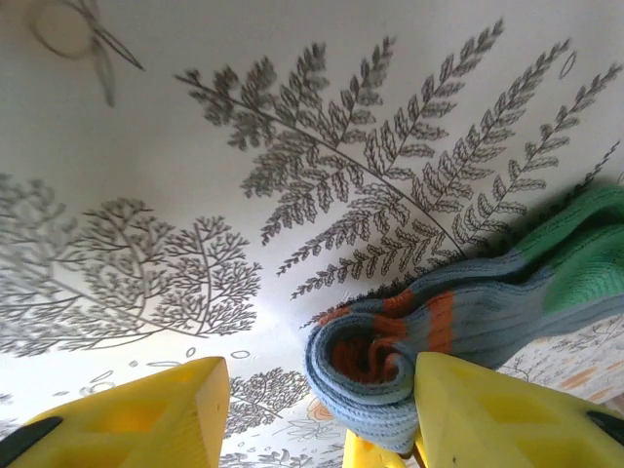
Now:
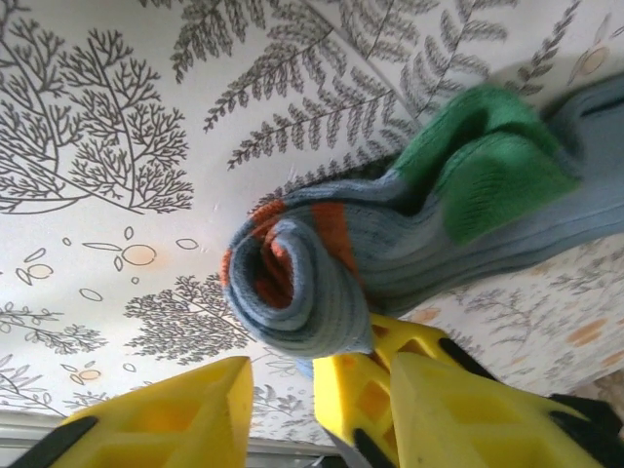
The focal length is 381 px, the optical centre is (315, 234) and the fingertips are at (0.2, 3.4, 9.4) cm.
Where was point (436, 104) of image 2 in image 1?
[478, 236]
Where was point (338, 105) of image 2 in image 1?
[396, 246]
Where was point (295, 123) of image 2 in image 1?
[357, 262]
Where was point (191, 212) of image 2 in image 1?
[250, 331]
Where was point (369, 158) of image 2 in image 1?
[413, 278]
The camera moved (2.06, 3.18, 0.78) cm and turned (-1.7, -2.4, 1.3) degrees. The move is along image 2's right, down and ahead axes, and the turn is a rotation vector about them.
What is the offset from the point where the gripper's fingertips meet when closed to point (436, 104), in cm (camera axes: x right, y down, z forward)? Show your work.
Match in image 1: (478, 236)
Lens distortion: small
With the camera's turn undone = (478, 236) rotated by (1.7, 2.4, -1.3) degrees = (497, 221)
Shift in y = 221 - 104 = 117 px
Pixels from centre = 221 - 234 = -13 px
Depth = (focal length · move down - pixels from centre · move ahead) / shift = (381 · 3.18 - (-13) · 0.78) / 117 = (1211.58 - (-10.14)) / 117 = 1221.72 / 117 = 10.4 cm
Right of the camera = (x - centre x) · depth / focal length = (436 - 315) · 10.4 / 381 = 3.3 cm
Down from the camera = (y - centre y) · depth / focal length = (104 - 234) · 10.4 / 381 = -3.5 cm
From the fingertips = (right, down, depth) - fingertips = (3.3, -3.5, 10.4) - (0.2, 3.4, 9.4) = (3.1, -6.9, 1.0) cm
If I closed now, would that point be between the fingertips? no
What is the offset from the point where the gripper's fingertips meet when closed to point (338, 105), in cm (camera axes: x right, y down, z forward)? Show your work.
Match in image 1: (396, 246)
Lens distortion: small
With the camera's turn undone = (396, 246) rotated by (1.7, 2.4, -1.3) degrees = (413, 233)
Shift in y = 233 - 105 = 128 px
Pixels from centre = 233 - 234 = -1 px
Depth = (focal length · move down - pixels from centre · move ahead) / shift = (381 · 3.18 - (-1) · 0.78) / 128 = (1211.58 - (-0.78)) / 128 = 1212.36 / 128 = 9.5 cm
Right of the camera = (x - centre x) · depth / focal length = (338 - 315) · 9.5 / 381 = 0.6 cm
Down from the camera = (y - centre y) · depth / focal length = (105 - 234) · 9.5 / 381 = -3.2 cm
From the fingertips = (right, down, depth) - fingertips = (0.6, -3.2, 9.5) - (0.2, 3.4, 9.4) = (0.4, -6.6, 0.1) cm
If I closed now, would that point be between the fingertips? no
